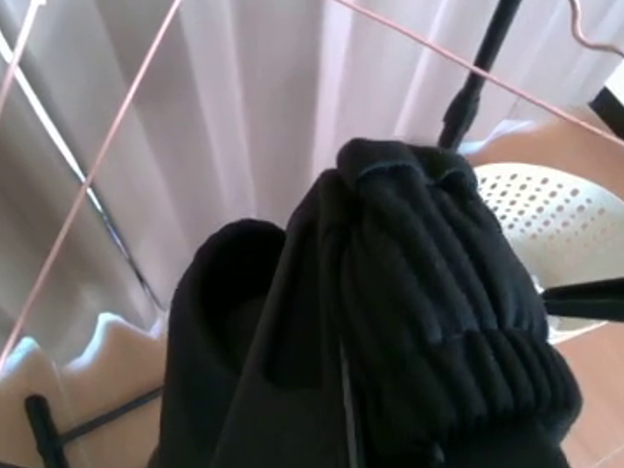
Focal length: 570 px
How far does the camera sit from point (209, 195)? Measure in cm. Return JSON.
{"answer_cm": 110}
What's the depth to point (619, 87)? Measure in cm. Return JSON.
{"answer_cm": 163}
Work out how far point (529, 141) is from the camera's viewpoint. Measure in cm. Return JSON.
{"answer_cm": 169}
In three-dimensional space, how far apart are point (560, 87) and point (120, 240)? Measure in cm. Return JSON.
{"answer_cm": 123}
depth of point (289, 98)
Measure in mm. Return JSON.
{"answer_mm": 999}
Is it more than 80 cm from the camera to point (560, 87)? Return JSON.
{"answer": true}
